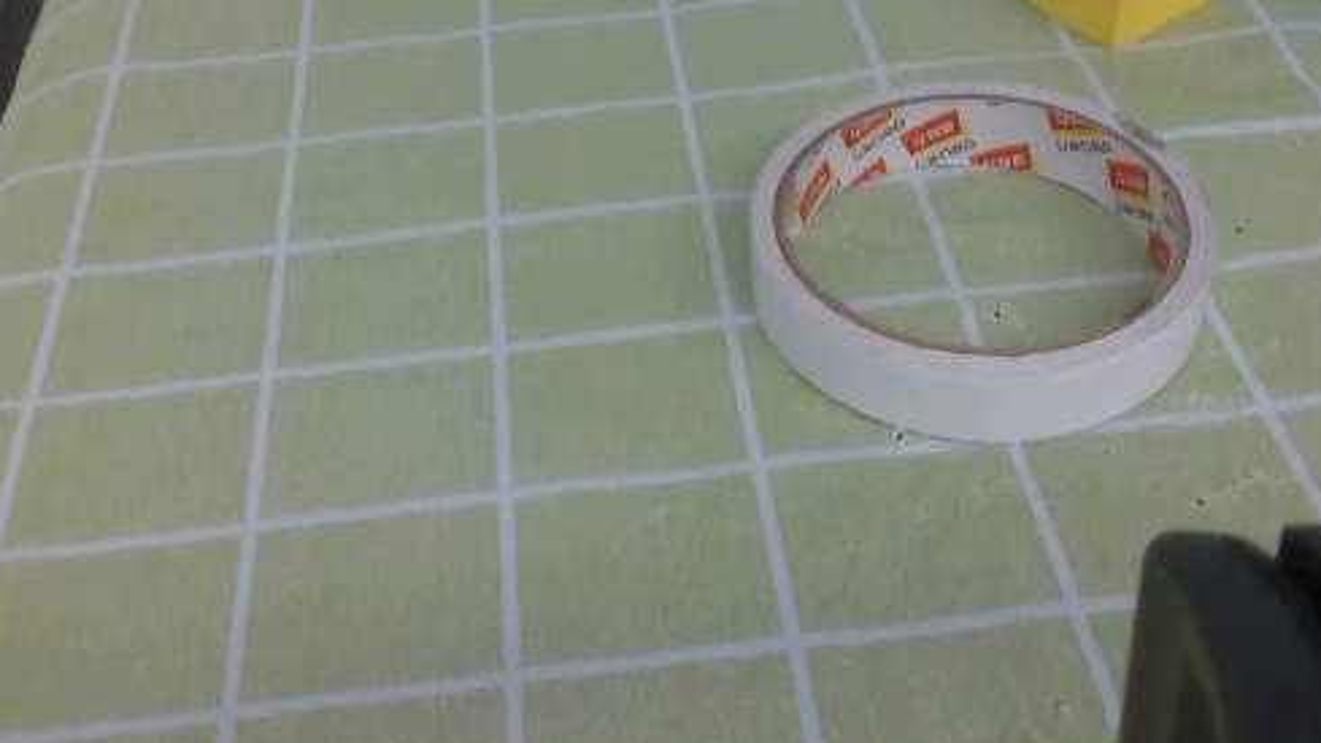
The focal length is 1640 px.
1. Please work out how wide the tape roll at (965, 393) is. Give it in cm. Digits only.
9.3
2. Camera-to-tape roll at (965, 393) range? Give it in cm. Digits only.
32.0
